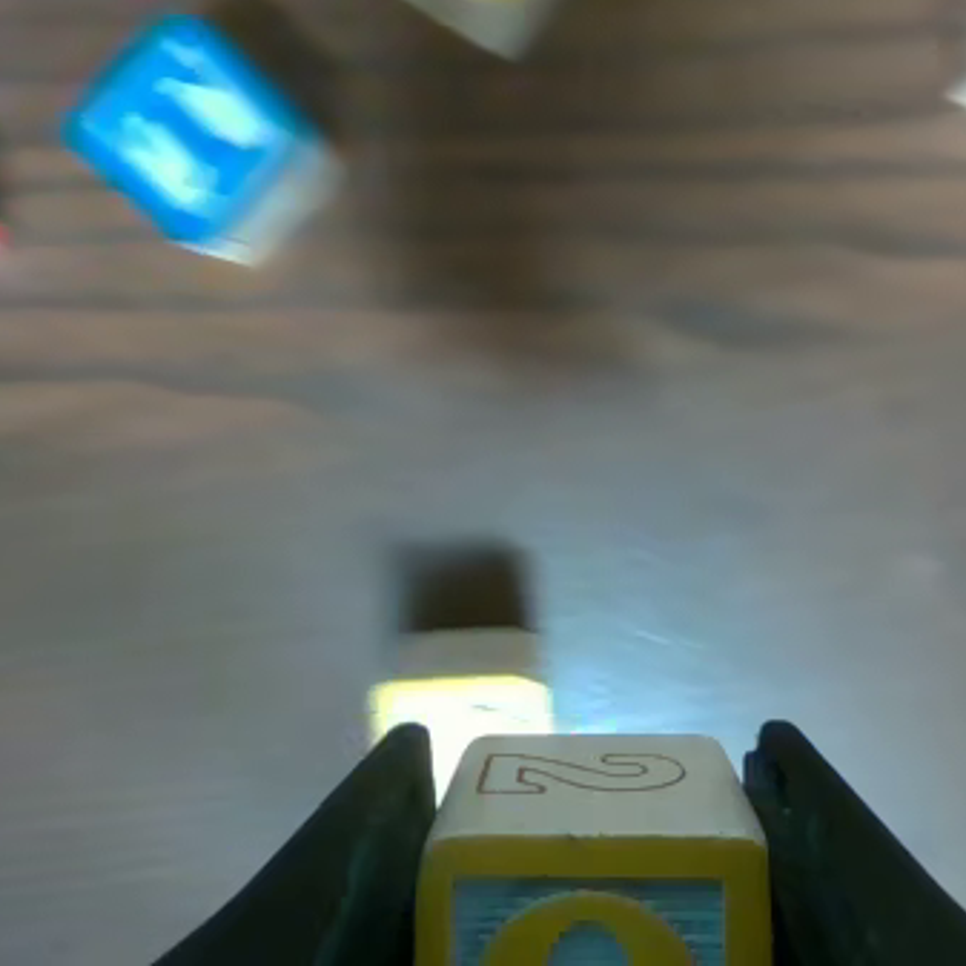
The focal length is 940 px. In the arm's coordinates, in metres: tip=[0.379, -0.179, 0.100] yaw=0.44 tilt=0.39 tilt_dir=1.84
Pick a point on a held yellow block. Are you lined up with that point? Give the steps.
Held yellow block: pixel (591, 858)
Spot straight below the gripper: (568, 781)
Gap right in the image ≈ 0.001 m
Gap up in the image ≈ 0.004 m
Image right, in the arm's axes = (cos(yaw), sin(yaw)) = (cos(0.44), sin(0.44)) = (0.905, 0.426)
Image up, in the arm's axes = (-sin(yaw), cos(yaw)) = (-0.426, 0.905)
Move = gap right * image right + gap up * image up = 0.001 * (0.905, 0.426) + 0.004 * (-0.426, 0.905) = (-0.001, 0.004) m
Goal = tip + move = (0.379, -0.179) + (-0.001, 0.004) = (0.378, -0.175) m
Distance to move = sqrt((-0.001)^2 + 0.004^2) = 0.004 m
Lined up (within 0.02 m)? 0.004 < 0.02, so yes
